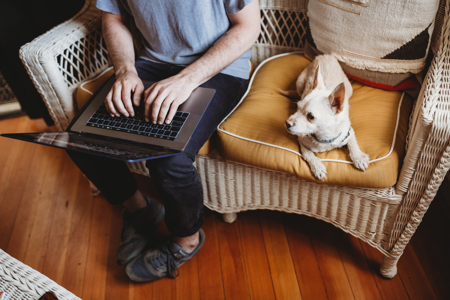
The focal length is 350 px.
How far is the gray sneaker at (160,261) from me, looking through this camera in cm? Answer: 112.9 cm
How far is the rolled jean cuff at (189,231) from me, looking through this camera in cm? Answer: 106.1 cm
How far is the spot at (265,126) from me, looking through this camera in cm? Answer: 103.1 cm
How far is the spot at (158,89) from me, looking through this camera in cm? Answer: 95.6 cm
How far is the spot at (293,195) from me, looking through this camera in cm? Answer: 110.6 cm
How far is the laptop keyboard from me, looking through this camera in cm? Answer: 96.8 cm
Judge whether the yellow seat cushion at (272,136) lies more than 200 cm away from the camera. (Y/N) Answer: N
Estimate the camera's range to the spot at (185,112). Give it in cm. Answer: 97.4 cm
